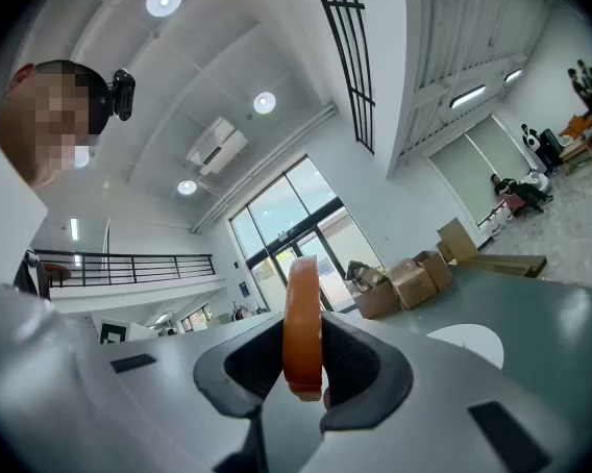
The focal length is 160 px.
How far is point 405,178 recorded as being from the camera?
3.046 metres

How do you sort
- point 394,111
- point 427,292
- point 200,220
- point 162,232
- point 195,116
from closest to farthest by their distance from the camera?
point 394,111, point 427,292, point 195,116, point 162,232, point 200,220

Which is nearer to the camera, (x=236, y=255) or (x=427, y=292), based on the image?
(x=427, y=292)

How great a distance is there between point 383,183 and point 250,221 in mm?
3970

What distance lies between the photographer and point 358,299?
9.005 ft

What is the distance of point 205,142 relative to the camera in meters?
3.222

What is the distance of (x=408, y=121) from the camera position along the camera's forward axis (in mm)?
1955

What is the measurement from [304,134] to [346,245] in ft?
10.465

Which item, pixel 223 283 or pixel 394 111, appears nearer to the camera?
pixel 394 111

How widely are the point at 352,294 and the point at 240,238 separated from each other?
3.869m

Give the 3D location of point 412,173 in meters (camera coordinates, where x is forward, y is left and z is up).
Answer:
(2.987, -2.685, 1.471)

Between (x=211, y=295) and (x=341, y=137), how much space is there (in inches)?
256.85

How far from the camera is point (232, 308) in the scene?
4.606m

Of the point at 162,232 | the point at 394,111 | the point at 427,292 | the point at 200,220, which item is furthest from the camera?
the point at 200,220

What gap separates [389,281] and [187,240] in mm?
5775

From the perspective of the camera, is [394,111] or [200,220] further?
[200,220]

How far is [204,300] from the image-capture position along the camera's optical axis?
523.9 centimetres

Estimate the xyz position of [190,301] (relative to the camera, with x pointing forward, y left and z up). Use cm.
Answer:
(527.1, 412.7, -252.5)

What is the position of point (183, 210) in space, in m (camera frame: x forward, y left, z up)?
(5.052, 4.077, 0.919)

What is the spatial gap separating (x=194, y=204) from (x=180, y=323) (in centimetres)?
578.7

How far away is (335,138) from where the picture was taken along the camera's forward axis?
12.607 feet

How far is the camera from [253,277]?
15.541ft

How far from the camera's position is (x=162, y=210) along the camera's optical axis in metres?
4.253
